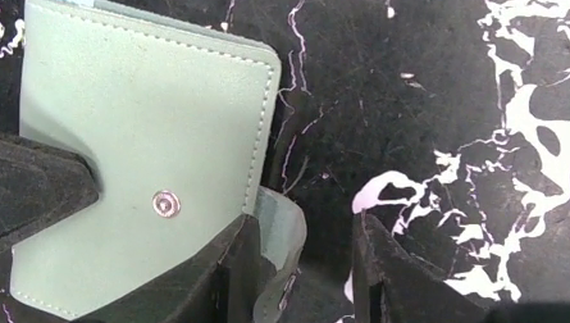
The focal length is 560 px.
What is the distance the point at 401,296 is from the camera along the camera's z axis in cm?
8.5

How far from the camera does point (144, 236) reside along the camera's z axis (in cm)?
17.7

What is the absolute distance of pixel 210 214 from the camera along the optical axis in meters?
0.17

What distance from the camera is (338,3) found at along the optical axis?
0.498 ft

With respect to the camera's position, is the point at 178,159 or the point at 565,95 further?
the point at 178,159

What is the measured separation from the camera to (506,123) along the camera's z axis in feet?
0.49

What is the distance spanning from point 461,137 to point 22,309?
171 millimetres

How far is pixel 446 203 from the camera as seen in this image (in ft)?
0.53

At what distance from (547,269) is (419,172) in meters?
0.05

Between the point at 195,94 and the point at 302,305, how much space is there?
0.08 metres

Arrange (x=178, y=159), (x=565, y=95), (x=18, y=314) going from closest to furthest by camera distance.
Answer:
(x=565, y=95) → (x=178, y=159) → (x=18, y=314)

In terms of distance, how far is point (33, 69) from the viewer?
169 mm

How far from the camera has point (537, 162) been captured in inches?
5.91

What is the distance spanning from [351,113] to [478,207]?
4.6 centimetres

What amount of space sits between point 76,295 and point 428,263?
11.6 centimetres

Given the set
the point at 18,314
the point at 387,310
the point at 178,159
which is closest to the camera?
the point at 387,310

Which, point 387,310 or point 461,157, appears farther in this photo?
point 461,157

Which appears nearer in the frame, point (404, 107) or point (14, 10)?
point (404, 107)

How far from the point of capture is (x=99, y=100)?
16.7cm

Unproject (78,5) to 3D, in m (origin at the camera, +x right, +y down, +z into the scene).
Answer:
(-0.059, -0.045, 0.164)

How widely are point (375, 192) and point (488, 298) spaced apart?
4.8cm

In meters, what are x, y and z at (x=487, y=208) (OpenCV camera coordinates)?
(0.059, 0.014, 0.158)

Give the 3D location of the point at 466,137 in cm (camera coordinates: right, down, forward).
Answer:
(5.2, -0.7, 15.3)
